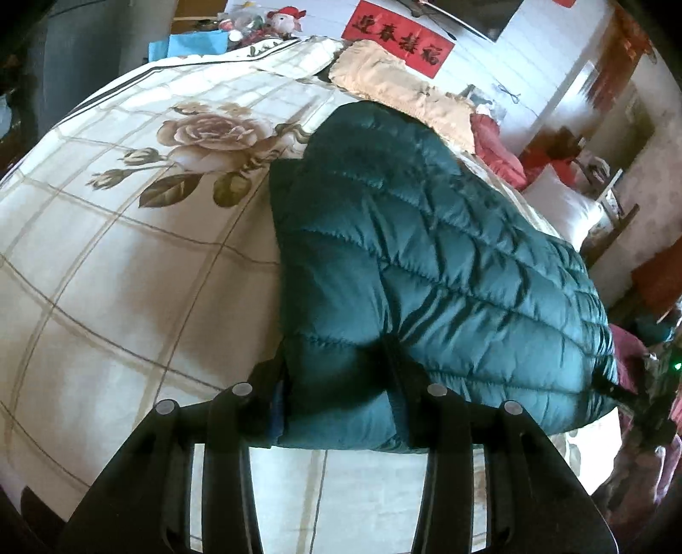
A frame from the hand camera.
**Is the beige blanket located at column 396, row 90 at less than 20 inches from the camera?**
no

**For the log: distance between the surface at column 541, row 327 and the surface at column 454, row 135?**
approximately 38.7 inches

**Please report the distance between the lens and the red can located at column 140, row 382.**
not in view

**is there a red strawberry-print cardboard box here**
no

